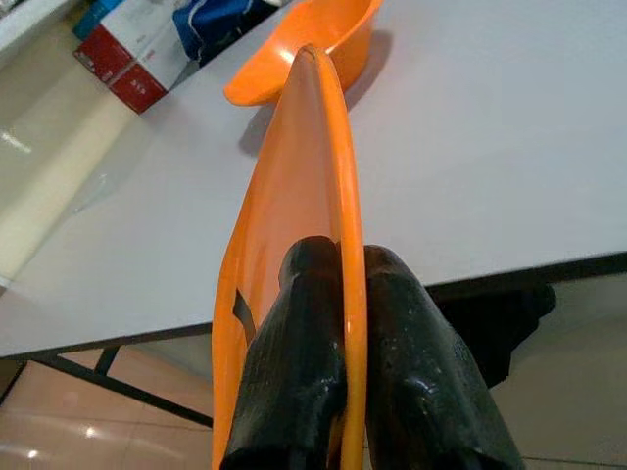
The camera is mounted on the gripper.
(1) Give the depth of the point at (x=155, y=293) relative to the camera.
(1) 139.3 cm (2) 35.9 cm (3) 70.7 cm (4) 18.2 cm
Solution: 2
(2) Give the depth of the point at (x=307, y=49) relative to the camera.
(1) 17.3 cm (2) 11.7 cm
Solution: 2
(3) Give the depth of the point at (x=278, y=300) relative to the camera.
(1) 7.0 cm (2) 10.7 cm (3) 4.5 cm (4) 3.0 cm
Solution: 1
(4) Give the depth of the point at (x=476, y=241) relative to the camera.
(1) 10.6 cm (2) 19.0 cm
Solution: 2
